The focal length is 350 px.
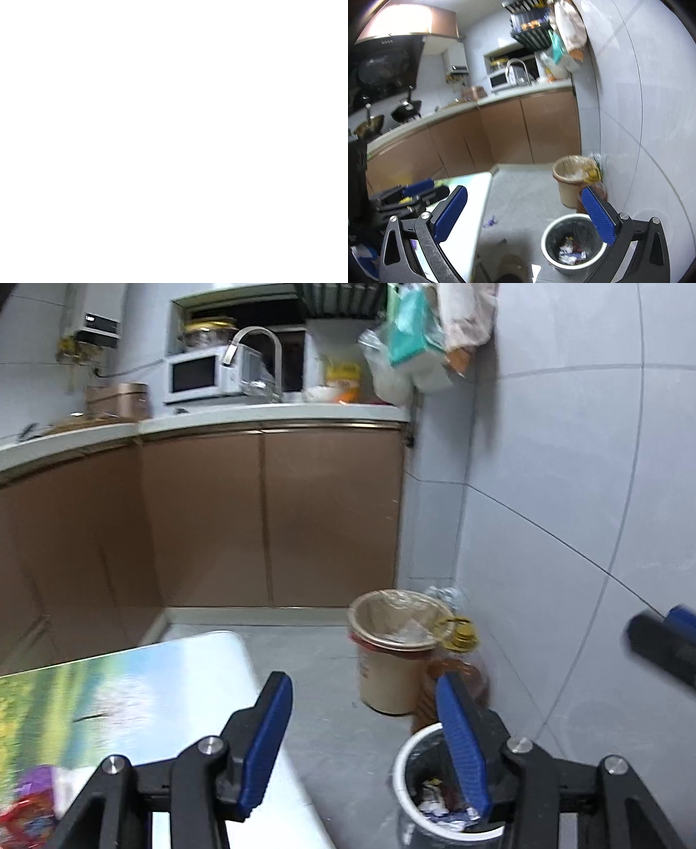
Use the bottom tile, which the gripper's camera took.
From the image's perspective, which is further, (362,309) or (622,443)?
(362,309)

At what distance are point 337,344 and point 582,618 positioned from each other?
1492mm

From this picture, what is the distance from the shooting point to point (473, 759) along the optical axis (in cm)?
7.3

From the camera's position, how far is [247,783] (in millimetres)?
65

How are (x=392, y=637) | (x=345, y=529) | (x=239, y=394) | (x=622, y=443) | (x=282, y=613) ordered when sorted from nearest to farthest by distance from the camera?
(x=622, y=443), (x=392, y=637), (x=345, y=529), (x=282, y=613), (x=239, y=394)

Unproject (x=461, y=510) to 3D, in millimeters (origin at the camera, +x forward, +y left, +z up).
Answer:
(953, -328, 163)

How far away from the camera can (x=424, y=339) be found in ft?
2.204

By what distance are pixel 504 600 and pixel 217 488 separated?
92.0 cm

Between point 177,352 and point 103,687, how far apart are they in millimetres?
1697

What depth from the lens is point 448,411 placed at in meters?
0.836

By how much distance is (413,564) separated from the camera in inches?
40.44

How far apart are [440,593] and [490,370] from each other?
653mm

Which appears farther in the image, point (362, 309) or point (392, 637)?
point (362, 309)

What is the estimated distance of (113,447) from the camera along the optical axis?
0.822m

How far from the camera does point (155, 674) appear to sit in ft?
1.284

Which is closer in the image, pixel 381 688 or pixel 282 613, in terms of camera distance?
pixel 381 688

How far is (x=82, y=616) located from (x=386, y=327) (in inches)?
43.98

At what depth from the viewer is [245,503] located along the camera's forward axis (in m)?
1.093

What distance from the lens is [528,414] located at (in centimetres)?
57.2

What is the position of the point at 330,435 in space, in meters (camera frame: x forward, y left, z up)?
(1.018, 0.057, 0.405)

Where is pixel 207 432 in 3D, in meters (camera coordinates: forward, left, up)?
(0.988, 0.454, 0.436)

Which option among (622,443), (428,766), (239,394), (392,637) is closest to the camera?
(622,443)

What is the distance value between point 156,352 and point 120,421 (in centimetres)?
78.2
